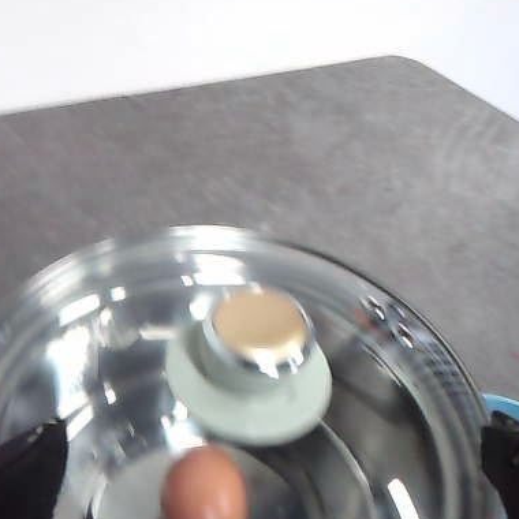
Quick sanity check: is the reddish-brown egg at (204, 500) closer than 0.3 metres to the end effector tips?
Yes.
